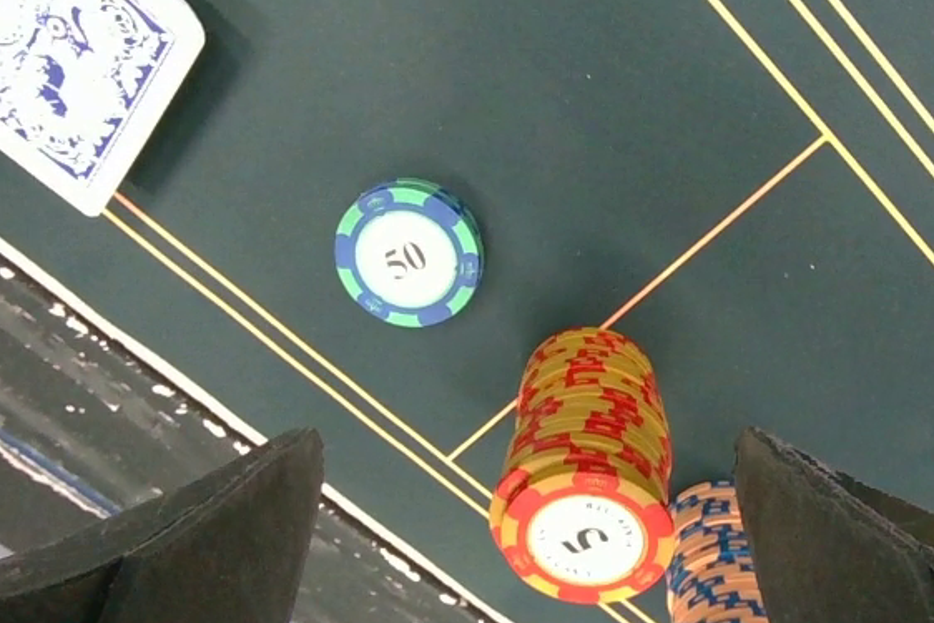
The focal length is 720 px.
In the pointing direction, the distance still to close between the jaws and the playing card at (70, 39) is 90 mm.
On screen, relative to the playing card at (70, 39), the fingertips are lower.
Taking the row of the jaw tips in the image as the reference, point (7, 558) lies below it.
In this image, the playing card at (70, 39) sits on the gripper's left.
